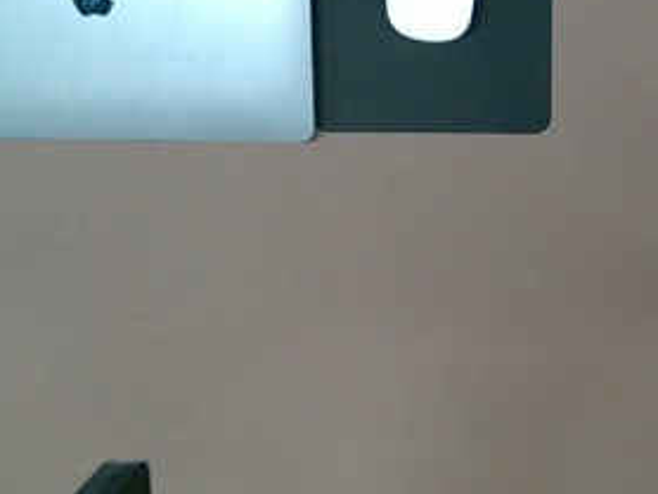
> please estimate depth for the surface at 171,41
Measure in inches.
about 25.0 in
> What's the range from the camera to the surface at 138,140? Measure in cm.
about 66.9 cm
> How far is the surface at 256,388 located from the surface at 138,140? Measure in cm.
about 20.0 cm
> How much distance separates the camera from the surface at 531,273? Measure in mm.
about 634 mm
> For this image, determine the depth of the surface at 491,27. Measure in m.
about 0.593 m
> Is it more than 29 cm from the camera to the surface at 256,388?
yes
